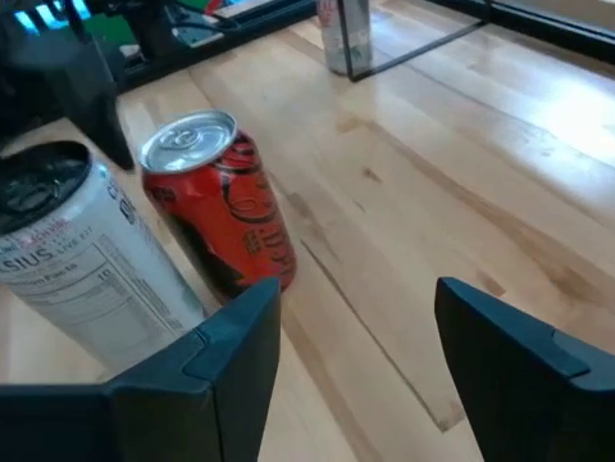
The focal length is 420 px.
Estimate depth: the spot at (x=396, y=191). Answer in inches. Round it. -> 13 in
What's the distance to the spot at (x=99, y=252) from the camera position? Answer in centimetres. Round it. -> 16 cm
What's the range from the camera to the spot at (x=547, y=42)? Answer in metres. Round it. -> 0.44 m
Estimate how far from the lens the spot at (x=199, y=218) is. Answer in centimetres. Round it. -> 22 cm
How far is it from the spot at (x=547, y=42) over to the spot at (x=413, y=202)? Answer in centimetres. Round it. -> 29 cm
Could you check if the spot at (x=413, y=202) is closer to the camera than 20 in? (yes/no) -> Yes
